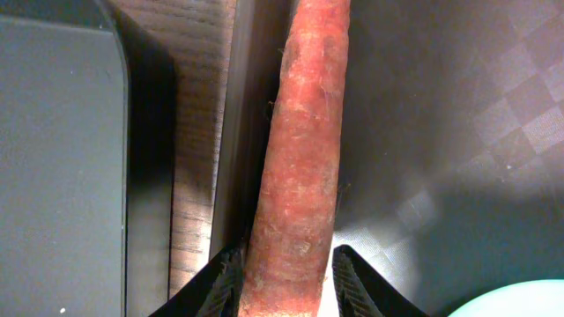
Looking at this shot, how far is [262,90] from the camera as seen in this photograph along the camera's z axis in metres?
0.096

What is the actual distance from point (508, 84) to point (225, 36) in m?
0.096

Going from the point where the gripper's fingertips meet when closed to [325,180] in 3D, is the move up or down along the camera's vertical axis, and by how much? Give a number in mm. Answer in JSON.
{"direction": "up", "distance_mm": 28}

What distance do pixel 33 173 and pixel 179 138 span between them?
6.0 centimetres

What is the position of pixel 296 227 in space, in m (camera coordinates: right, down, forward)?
(0.004, 0.020, 0.082)

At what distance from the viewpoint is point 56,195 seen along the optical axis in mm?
110

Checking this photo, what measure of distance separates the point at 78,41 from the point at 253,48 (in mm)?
62

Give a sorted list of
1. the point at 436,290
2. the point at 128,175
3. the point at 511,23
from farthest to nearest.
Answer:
the point at 436,290, the point at 511,23, the point at 128,175

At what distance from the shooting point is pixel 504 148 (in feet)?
0.321

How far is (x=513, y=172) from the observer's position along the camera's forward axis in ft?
0.326

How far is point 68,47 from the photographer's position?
98mm

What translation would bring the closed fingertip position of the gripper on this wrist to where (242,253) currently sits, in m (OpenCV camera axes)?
(-0.013, -0.002, 0.002)

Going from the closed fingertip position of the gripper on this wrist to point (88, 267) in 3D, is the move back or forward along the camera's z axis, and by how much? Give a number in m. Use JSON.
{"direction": "forward", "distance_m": 0.021}

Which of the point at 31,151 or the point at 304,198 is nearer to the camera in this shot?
the point at 304,198

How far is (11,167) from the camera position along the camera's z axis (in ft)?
0.358

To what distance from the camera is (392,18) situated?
0.091 m

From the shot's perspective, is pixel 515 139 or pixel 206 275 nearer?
pixel 206 275

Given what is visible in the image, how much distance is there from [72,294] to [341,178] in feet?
0.401

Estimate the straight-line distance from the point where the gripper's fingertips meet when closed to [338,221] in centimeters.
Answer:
2.6

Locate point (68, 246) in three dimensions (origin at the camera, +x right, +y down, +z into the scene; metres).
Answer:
(-0.088, 0.036, 0.115)

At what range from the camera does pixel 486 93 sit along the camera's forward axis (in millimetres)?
94

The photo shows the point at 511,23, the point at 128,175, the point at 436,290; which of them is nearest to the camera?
the point at 128,175

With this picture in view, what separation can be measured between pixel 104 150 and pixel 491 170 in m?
0.140

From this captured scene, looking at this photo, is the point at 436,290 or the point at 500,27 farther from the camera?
the point at 436,290

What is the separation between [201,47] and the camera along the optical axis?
0.319ft

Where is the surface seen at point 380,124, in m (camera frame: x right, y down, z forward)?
(0.033, -0.012, 0.098)

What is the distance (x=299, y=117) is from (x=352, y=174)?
0.034 meters
